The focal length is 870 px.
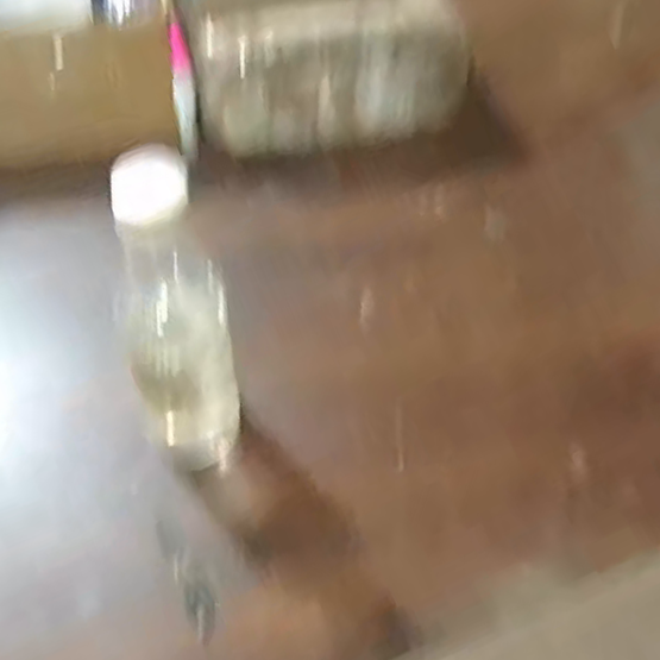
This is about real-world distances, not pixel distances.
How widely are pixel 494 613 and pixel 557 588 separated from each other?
0.133ft

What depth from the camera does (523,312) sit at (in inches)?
25.65

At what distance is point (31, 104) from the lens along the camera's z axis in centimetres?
72.7

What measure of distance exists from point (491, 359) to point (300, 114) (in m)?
0.27

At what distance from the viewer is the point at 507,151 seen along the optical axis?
2.547 ft

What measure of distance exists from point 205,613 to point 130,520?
0.07 metres

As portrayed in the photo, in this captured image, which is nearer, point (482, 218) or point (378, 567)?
point (378, 567)

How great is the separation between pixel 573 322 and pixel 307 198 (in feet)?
0.79

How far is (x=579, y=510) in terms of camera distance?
0.55 meters

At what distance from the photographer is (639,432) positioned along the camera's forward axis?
0.59 meters

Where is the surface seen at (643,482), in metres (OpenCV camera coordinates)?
(0.203, 0.098, 0.568)

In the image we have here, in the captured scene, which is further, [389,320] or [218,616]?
[389,320]

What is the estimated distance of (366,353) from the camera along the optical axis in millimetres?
623

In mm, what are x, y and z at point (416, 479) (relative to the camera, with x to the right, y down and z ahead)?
(56, 97, 564)

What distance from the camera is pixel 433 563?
0.53 meters

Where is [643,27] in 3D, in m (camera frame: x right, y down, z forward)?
(0.315, -0.304, 0.876)

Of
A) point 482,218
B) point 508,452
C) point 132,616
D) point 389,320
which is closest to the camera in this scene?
point 132,616

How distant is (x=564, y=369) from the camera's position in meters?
0.62

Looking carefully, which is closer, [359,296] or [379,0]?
[359,296]

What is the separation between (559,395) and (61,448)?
34.1cm

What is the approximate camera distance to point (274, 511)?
548mm

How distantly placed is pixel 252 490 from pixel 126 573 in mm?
92

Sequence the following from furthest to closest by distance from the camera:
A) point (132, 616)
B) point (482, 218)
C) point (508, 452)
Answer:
1. point (482, 218)
2. point (508, 452)
3. point (132, 616)
